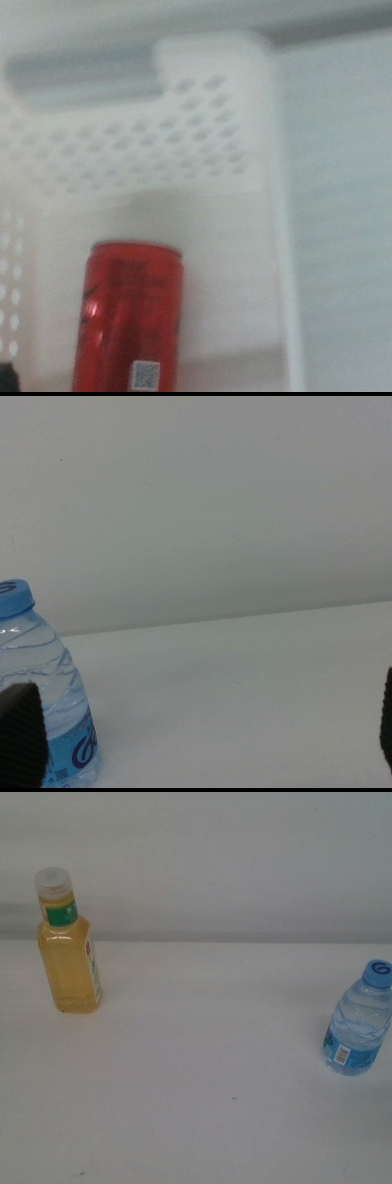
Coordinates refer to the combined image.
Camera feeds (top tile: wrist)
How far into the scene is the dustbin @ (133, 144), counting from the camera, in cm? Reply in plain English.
The distance from the camera to the dustbin @ (133, 144) is 40.4 centimetres.
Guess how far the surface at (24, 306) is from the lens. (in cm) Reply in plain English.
In this image, the depth of the surface at (24, 306) is roughly 43.4 centimetres.
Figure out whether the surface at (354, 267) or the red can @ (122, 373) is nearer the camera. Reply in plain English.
Of the two, the red can @ (122, 373) and the surface at (354, 267), the one nearest the camera is the red can @ (122, 373).
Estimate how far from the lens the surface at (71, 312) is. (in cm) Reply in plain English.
Relative to the camera, the surface at (71, 312) sits at a depth of 44.3 centimetres.
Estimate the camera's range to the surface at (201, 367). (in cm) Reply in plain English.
The surface at (201, 367) has a depth from the camera of 41.4 centimetres.
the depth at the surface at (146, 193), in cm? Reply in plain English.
Judging by eye, the surface at (146, 193) is 46.1 centimetres from the camera.
